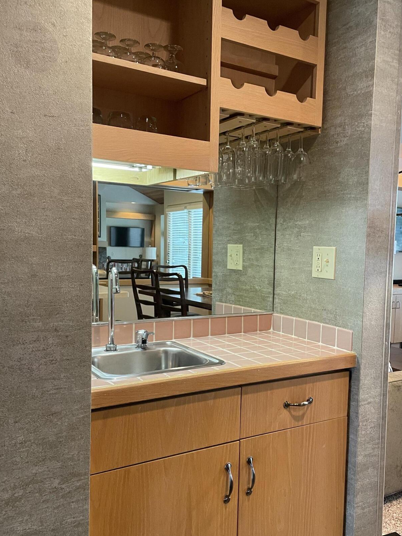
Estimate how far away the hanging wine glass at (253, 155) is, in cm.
170.8
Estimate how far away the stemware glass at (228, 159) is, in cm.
184.6
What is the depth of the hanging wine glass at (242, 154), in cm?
176.3
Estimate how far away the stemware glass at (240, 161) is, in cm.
176.3
